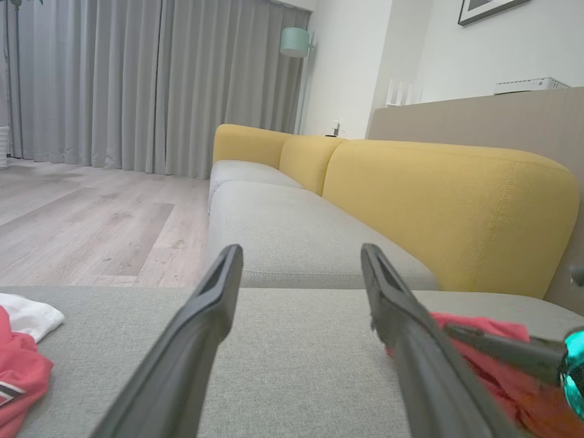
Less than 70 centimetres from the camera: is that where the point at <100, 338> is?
Yes

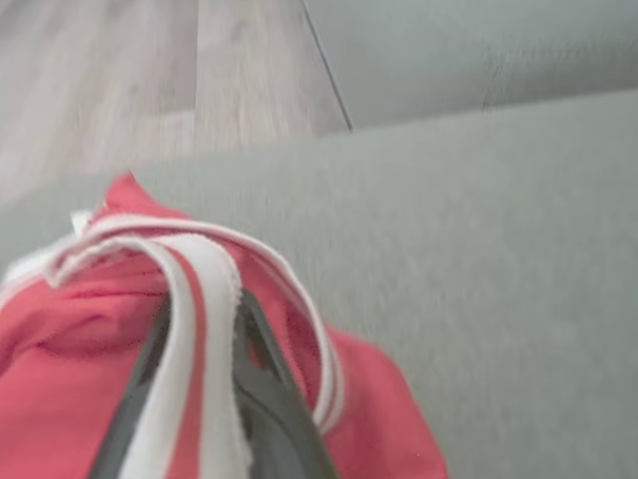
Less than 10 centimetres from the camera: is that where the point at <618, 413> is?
No

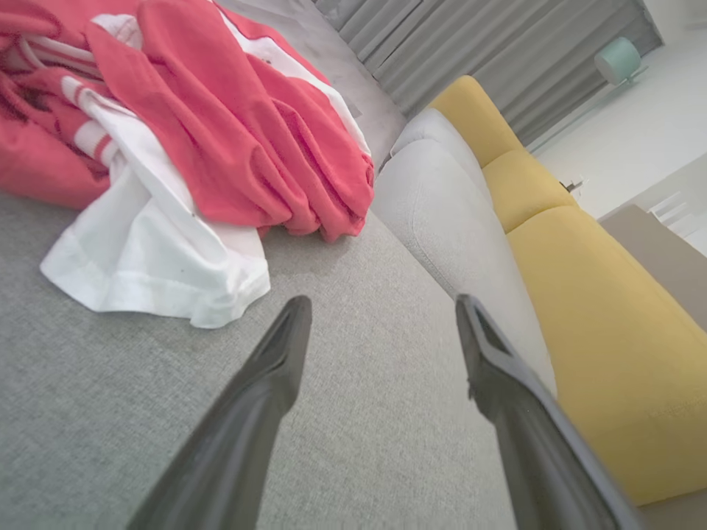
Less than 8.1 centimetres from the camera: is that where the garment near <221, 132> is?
No

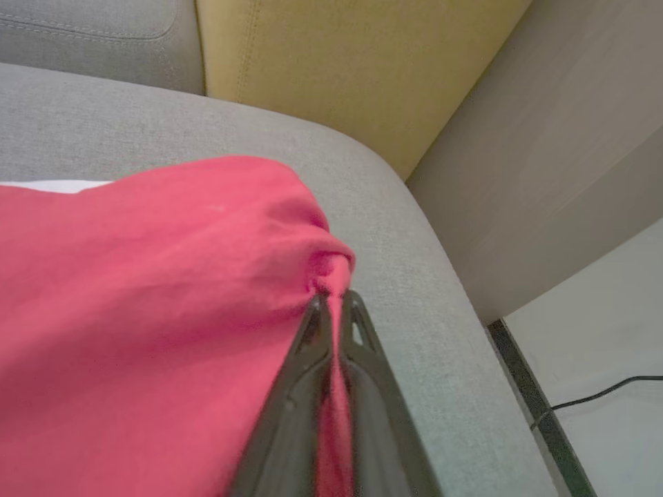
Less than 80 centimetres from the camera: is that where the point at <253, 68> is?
Yes

